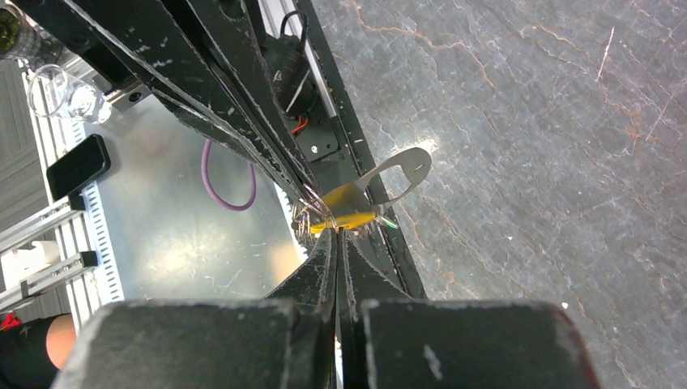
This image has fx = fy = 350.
### is the surface at 310,121 more distant from the lens than the surface at 63,126
No

### At what distance from the camera does the surface at 66,36 appear, in mm?
111 mm

### I'm trying to figure out if the surface at 302,101 or the surface at 257,370 is closer to the camera. Which?
The surface at 257,370

### Range to the surface at 470,52, in mm?
470 mm

### Camera-to-surface at 619,64 range, in mm?
418 mm

